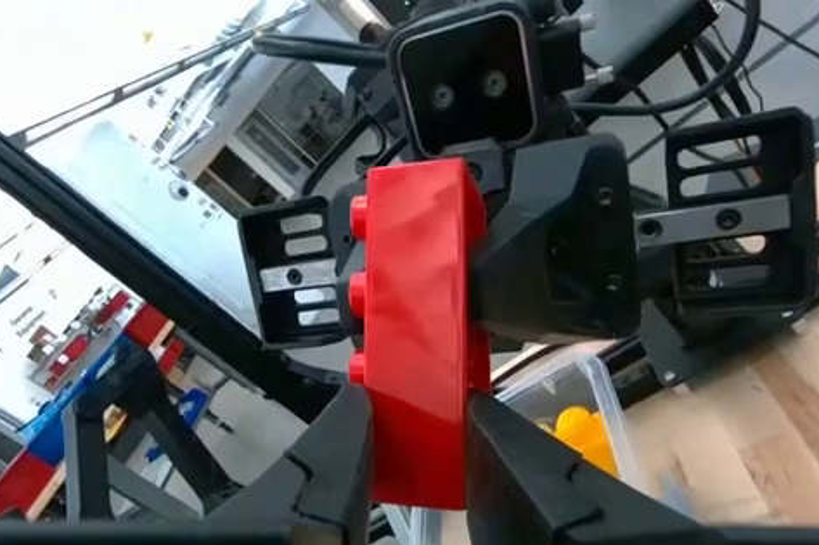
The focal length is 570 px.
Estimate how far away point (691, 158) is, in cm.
17.8
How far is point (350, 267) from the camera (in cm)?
14.7
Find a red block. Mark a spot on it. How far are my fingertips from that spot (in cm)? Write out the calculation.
Where the fingertips would meet: pixel (418, 409), depth ≈ 10.9 cm
Red block: pixel (419, 222), depth ≈ 10.9 cm
Ahead = object depth - fingertip depth = 10.9 - 10.9 = 0.0 cm
Right of the fingertips ≈ 0.0 cm
Down from the fingertips ≈ -3.6 cm
Total distance = √(ahead² + right² + down²) = √(0.0² + 0.0² + (-3.6)²) = 3.6 cm
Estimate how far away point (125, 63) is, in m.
3.97
